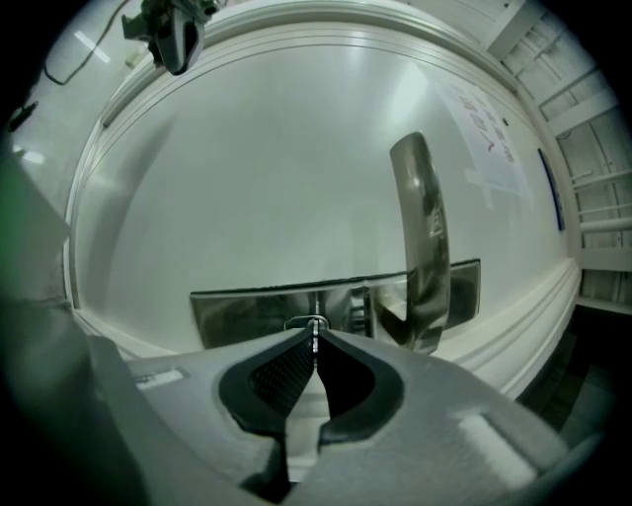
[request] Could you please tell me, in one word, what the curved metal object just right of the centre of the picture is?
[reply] Handle
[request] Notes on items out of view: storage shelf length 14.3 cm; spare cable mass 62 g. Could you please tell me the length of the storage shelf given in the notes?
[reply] The storage shelf's length is given as 14.3 cm.
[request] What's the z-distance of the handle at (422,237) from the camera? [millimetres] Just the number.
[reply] 67
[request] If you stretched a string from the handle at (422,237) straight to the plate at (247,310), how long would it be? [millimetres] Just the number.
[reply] 147
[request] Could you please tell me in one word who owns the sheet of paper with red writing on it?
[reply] Unknown
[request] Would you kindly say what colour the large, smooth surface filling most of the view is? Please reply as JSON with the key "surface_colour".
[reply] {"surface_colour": "white"}
